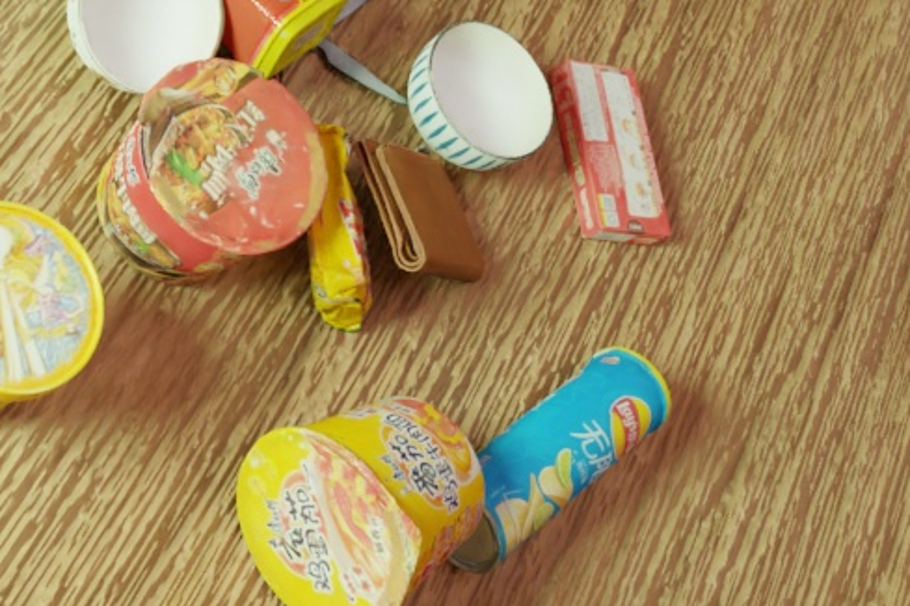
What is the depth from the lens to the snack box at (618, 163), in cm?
140.5
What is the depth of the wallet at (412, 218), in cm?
124.5
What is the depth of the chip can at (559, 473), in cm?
122.0
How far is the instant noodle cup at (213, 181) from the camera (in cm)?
114.6
